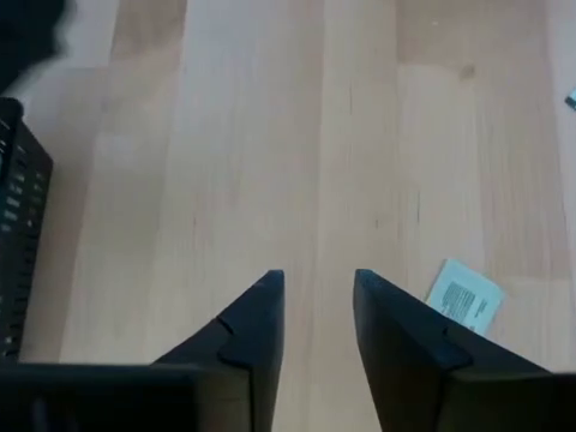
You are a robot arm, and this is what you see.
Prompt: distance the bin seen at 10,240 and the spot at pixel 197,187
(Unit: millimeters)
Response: Around 100 millimeters, point to point.

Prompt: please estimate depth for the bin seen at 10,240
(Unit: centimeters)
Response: 18.6 centimeters, roughly.

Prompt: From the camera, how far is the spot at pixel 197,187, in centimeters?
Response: Around 23.1 centimeters.

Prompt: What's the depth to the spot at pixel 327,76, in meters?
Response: Around 0.247 meters.

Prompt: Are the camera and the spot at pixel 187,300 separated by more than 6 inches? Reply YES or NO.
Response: YES

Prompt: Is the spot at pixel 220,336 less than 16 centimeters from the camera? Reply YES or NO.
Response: YES

